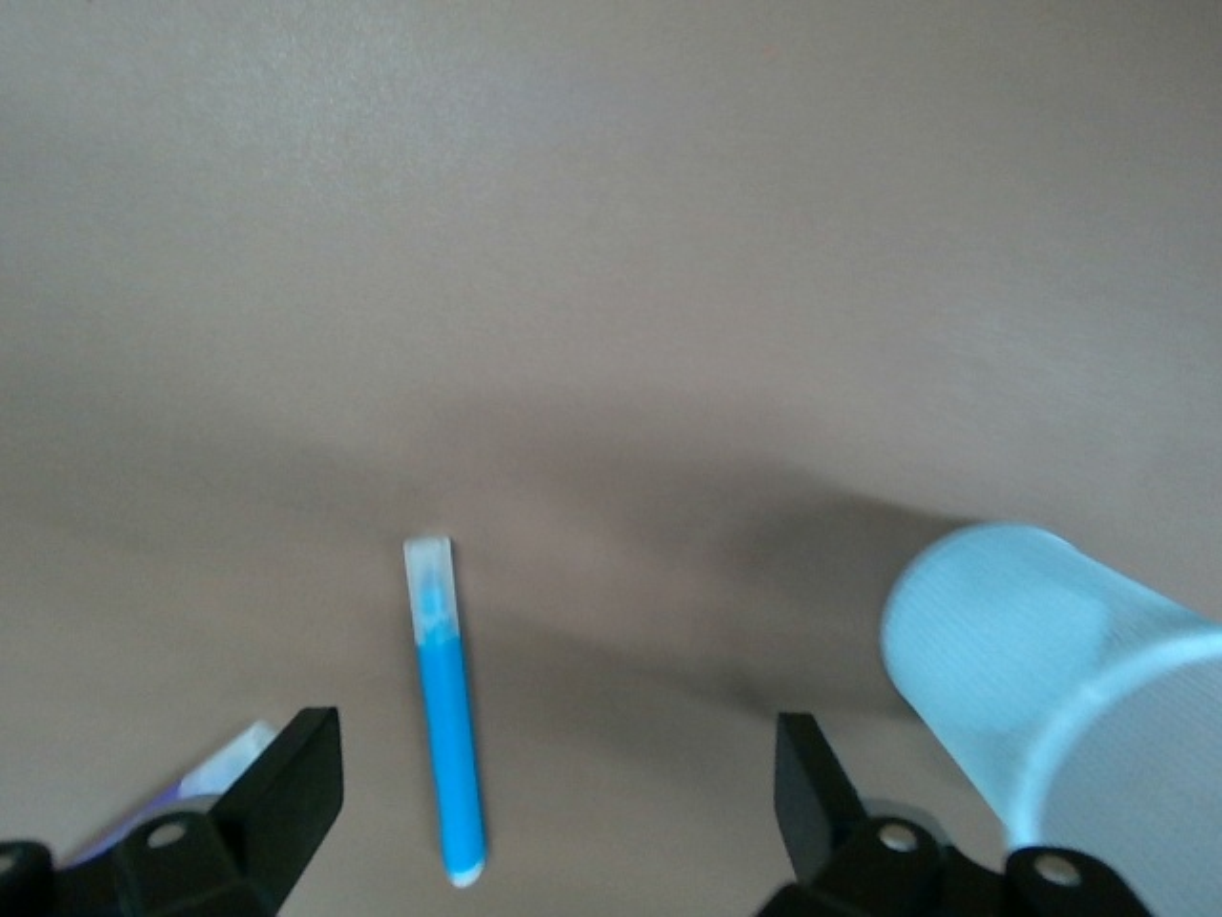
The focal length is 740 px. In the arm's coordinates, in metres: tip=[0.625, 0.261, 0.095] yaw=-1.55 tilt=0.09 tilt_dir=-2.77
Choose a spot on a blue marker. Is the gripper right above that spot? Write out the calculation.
Blue marker: pixel (430, 564)
Spot straight below the gripper: (573, 579)
Offset right in the image ≈ -0.048 m
Offset up in the image ≈ 0.009 m
Image right, in the arm's axes = (cos(yaw), sin(yaw)) = (cos(-1.55), sin(-1.55)) = (0.021, -1.000)
Image up, in the arm's axes = (-sin(yaw), cos(yaw)) = (1.000, 0.021)
Move = offset right × image right + offset up × image up = -0.048 × (0.021, -1.000) + 0.009 × (1.000, 0.021) = (0.008, 0.048) m
Target = tip + move = (0.625, 0.261) + (0.008, 0.048) = (0.633, 0.309) m
Length of the move = √(0.008² + 0.048²) = 0.049 m
Lined up (within 0.02 m)? 0.049 ≥ 0.02, so no
